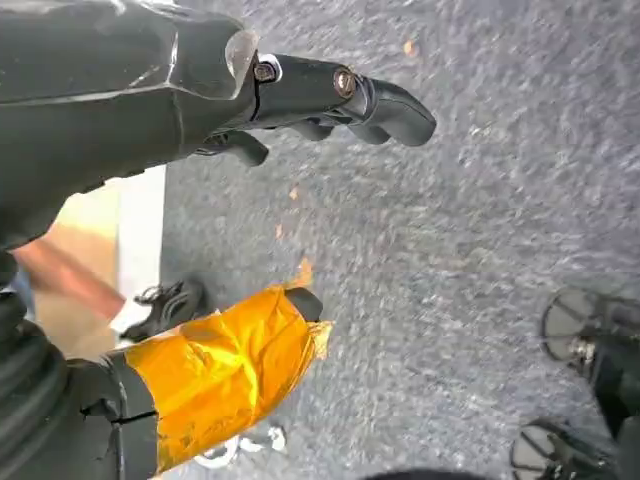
1. Please tell me the depth of pixel (614, 192) as seen from the camera. I need it in mm.
480 millimetres
2. I'm checking: pixel (332, 407) further than 600 millimetres from the camera?
Yes
3. depth check: pixel (461, 166) vs pixel (308, 198), which is farther
Pixel (308, 198)
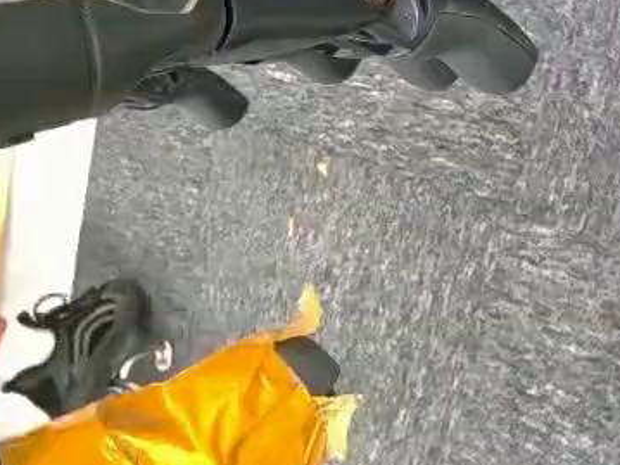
4. Please tell me the depth of pixel (560, 355) as seen from the camera. I need it in mm.
620 millimetres
5. I'm checking: pixel (556, 45) further than 1000 millimetres from the camera?
No
6. depth check: pixel (612, 178) vs pixel (197, 213), which is farther
Pixel (197, 213)
